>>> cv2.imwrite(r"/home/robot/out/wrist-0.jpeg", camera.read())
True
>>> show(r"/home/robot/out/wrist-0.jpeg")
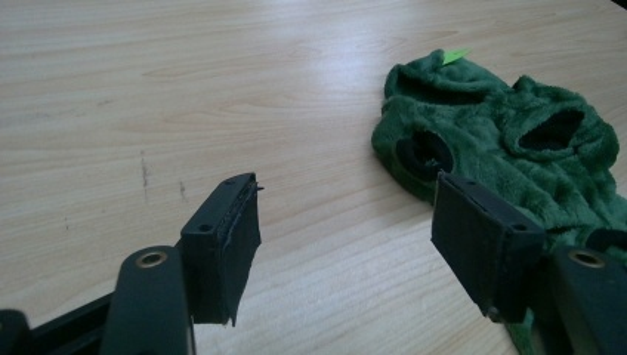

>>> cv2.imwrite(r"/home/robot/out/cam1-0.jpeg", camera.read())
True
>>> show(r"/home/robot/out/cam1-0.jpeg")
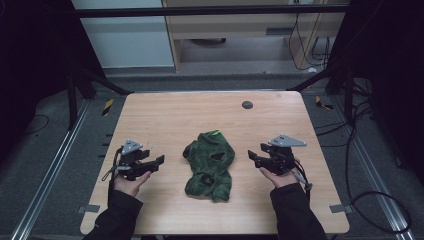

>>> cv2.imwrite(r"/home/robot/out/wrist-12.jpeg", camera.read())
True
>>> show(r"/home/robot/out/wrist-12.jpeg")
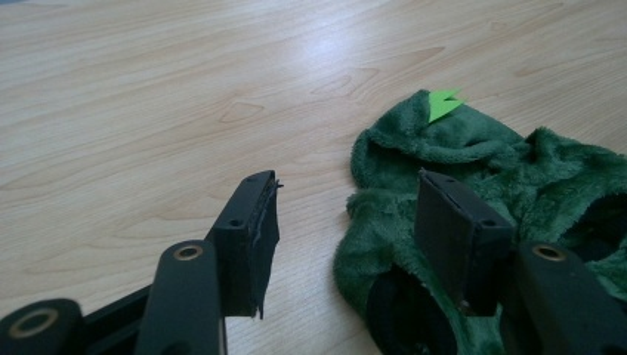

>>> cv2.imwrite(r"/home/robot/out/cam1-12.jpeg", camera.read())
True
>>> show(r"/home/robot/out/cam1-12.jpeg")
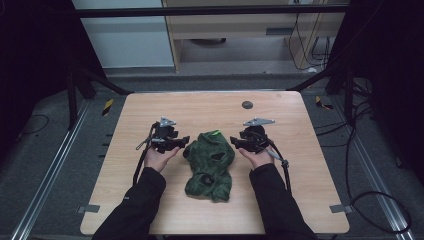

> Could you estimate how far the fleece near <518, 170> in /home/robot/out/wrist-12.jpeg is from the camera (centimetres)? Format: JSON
{"result_cm": 17.8}
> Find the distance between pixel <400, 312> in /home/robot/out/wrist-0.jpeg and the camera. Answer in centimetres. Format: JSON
{"result_cm": 17.6}
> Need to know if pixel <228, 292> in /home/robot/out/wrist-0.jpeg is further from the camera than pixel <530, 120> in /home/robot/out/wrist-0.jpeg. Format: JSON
{"result": false}
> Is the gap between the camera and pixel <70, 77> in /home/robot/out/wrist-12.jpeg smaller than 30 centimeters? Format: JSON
{"result": true}
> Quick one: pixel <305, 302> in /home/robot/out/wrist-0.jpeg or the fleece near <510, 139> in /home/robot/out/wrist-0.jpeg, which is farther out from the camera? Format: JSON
{"result": "fleece near <510, 139> in /home/robot/out/wrist-0.jpeg"}
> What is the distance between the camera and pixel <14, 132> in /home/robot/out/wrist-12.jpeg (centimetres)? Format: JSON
{"result_cm": 19.6}
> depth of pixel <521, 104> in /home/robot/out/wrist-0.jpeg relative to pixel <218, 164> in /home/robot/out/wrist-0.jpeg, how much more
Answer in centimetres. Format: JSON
{"result_cm": 3.5}
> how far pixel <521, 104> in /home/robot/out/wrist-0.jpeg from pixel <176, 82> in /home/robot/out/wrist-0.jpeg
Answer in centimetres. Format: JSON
{"result_cm": 27.4}
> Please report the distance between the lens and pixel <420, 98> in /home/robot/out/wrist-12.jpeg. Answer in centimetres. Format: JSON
{"result_cm": 21.2}
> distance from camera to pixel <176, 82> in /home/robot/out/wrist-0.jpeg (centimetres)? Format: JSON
{"result_cm": 25.6}
